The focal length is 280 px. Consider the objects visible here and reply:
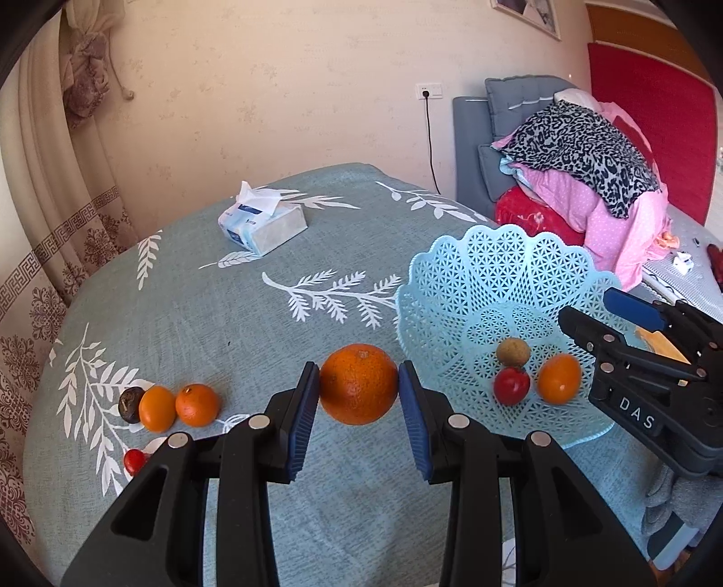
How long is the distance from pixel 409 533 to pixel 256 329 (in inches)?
9.21

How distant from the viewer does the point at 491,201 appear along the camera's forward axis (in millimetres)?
1367

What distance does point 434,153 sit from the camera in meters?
1.364

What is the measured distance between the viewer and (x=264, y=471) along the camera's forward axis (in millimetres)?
64

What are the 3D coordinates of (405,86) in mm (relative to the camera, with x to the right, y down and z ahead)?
(233, -1051, 1075)

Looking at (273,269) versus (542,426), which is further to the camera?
(273,269)

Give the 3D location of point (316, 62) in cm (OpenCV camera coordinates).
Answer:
(-17.9, -100.1, 85.7)

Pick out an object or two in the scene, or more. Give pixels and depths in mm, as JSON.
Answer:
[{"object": "orange", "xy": [359, 384], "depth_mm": 113}]

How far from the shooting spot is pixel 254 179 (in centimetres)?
104.3

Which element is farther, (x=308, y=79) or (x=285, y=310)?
(x=308, y=79)

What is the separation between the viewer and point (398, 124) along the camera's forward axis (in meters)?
1.184

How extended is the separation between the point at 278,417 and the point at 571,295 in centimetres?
27.4

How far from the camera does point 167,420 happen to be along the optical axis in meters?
0.188

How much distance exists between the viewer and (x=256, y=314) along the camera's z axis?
0.293 metres

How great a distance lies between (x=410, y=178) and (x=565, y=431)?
57.82 inches

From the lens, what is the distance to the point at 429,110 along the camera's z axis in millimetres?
1201

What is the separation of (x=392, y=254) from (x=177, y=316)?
0.943 ft

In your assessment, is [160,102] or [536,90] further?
[536,90]
